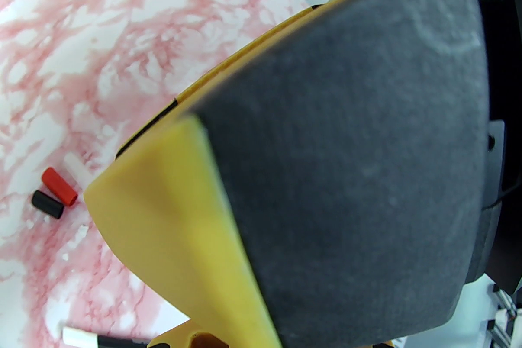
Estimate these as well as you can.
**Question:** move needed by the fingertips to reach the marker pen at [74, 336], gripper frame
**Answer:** 5.9 in to the left / 4.4 in down / 1.0 in forward

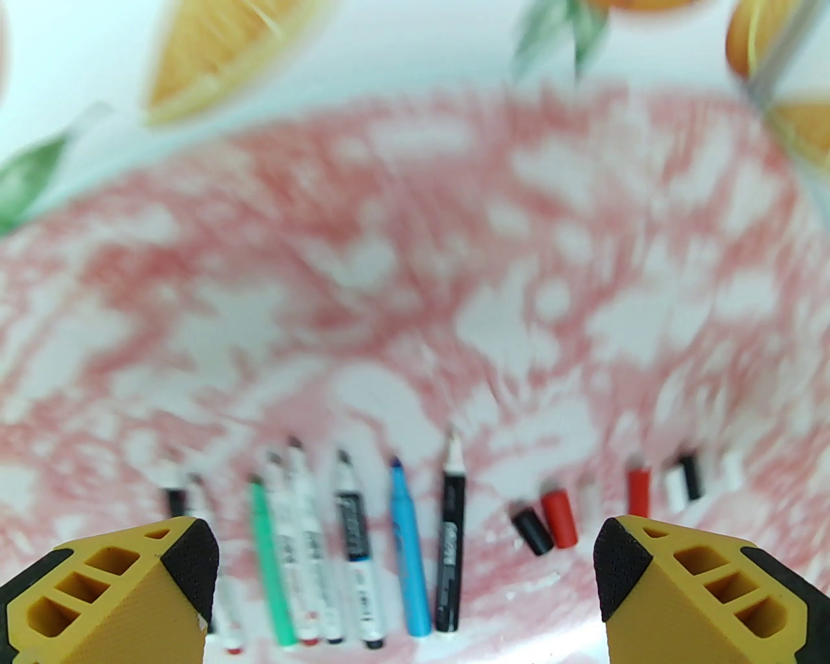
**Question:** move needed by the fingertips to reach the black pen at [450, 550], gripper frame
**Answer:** 1.5 in to the right / 5.5 in down / 3.6 in forward

